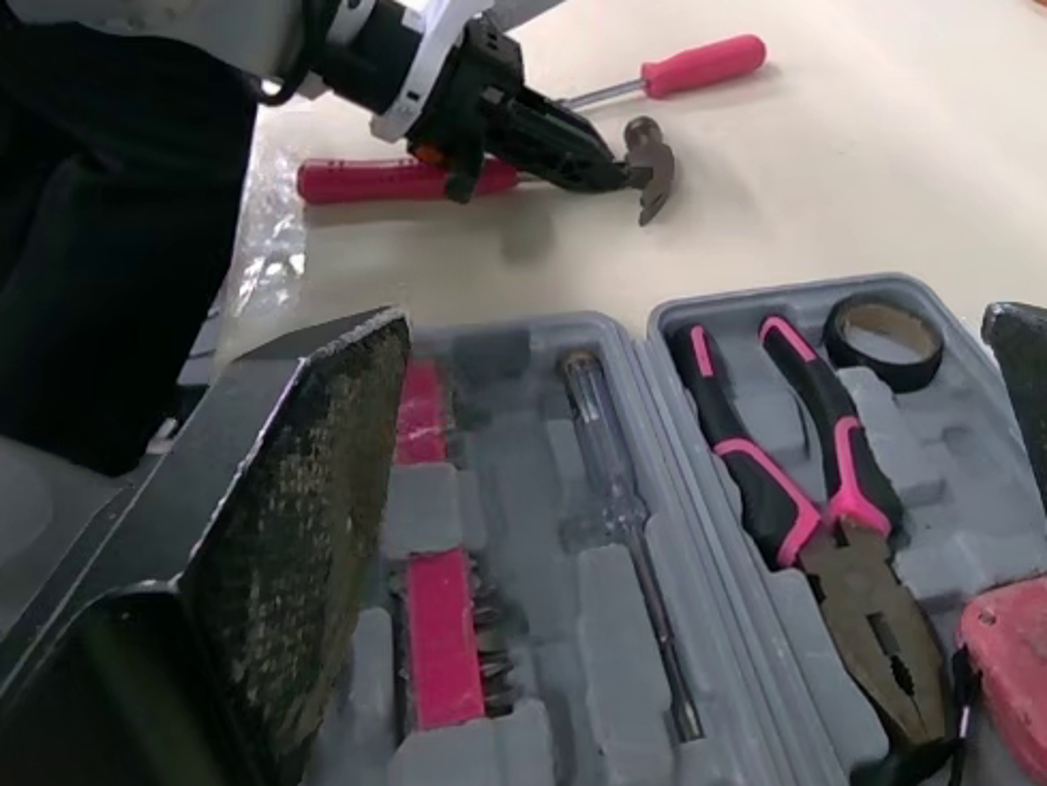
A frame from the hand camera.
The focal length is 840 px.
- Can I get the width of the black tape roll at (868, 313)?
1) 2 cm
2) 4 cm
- 2)
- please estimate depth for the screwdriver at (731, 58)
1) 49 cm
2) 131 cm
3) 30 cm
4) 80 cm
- 1)
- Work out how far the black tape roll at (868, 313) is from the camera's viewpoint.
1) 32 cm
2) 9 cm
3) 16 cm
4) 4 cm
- 1)
